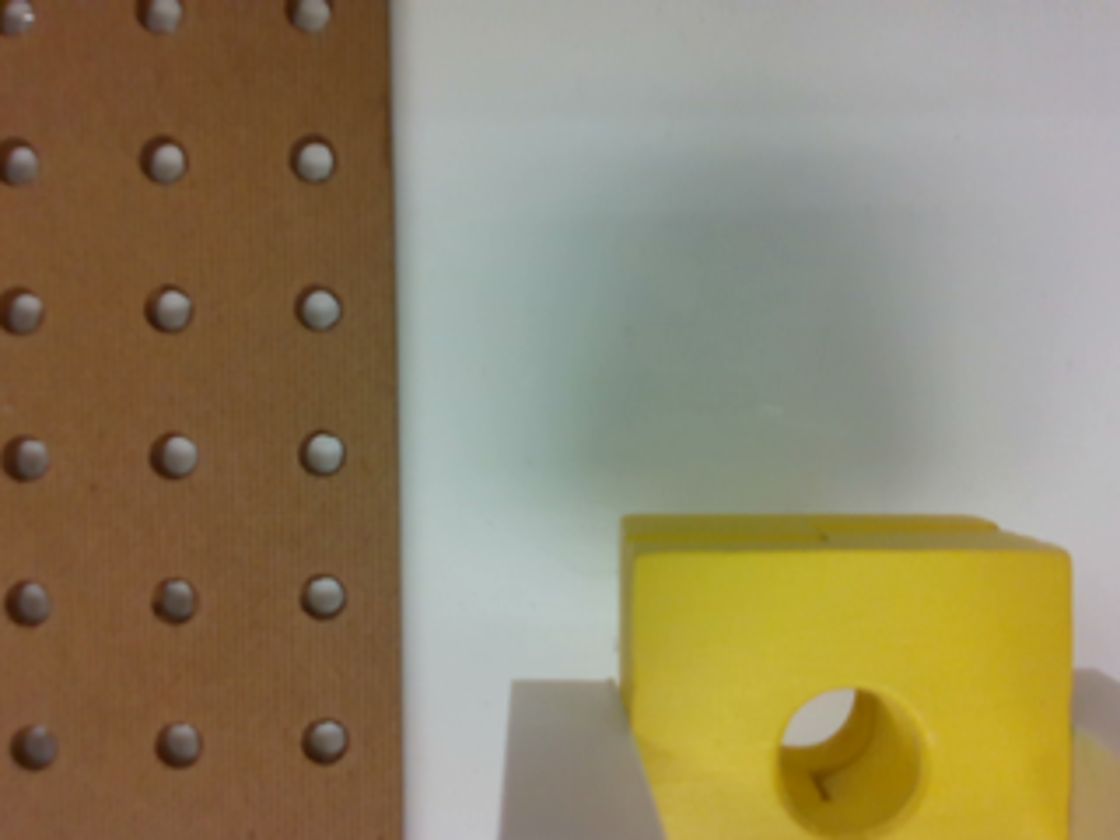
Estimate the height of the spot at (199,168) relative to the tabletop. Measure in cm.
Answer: Its height is 0.0 centimeters.
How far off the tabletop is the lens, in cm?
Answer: It's 19.0 centimeters up.
